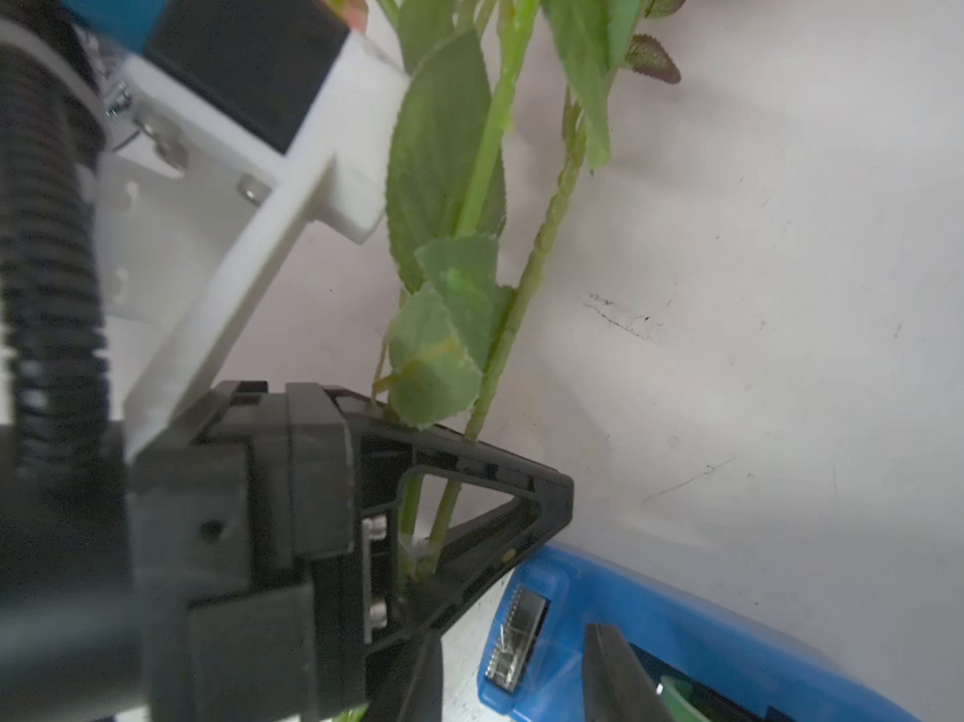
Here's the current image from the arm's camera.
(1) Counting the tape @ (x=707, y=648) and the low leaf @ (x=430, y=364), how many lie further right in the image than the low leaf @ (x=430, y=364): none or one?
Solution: One.
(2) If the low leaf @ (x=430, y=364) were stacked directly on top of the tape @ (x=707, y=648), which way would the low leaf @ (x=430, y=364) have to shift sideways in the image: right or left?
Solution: Right.
